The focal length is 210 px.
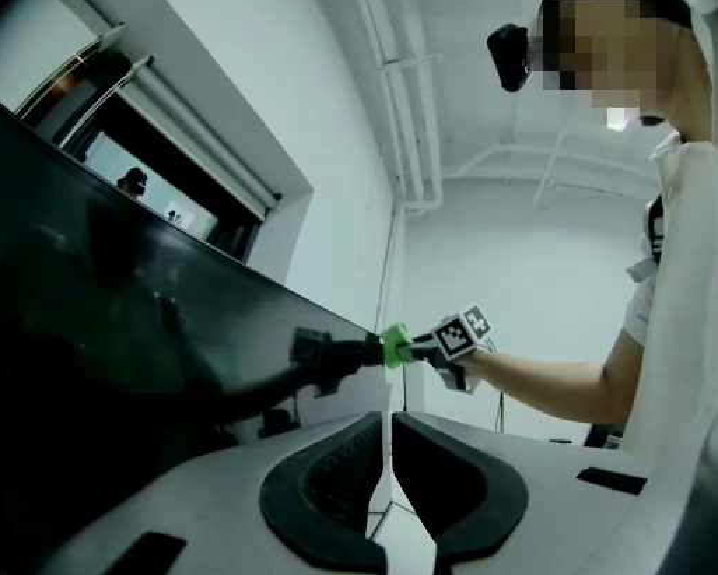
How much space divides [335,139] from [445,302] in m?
1.55

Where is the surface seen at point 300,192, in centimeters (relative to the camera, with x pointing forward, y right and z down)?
(85.6, -24.9, -40.0)

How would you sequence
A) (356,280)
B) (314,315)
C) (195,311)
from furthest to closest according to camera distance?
(356,280) > (314,315) > (195,311)

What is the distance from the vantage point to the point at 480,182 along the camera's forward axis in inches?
88.28

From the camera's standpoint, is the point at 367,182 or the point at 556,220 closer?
the point at 367,182

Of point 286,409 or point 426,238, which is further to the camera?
point 426,238

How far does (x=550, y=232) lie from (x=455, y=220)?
3.516 ft

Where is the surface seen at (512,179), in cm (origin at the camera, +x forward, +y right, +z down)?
(212.6, 187.2, -140.6)

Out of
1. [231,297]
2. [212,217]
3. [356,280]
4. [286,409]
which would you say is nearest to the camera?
[231,297]

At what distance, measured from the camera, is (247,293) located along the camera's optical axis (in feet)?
0.49

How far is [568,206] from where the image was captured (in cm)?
174.5

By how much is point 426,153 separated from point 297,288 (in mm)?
1850

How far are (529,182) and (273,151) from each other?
113.82 inches

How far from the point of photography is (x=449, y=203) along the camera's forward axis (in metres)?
2.25

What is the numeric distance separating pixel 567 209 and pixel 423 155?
1816 millimetres

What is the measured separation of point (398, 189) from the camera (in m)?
2.03

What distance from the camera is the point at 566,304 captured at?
145.1cm

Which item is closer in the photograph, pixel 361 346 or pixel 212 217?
pixel 361 346

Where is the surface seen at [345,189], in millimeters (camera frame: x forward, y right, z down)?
(1102, -81, -527)

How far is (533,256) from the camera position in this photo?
171.8 centimetres

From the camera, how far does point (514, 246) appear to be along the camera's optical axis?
1.82m

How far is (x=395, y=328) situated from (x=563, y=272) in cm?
223.4

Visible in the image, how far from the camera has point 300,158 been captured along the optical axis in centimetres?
74.5
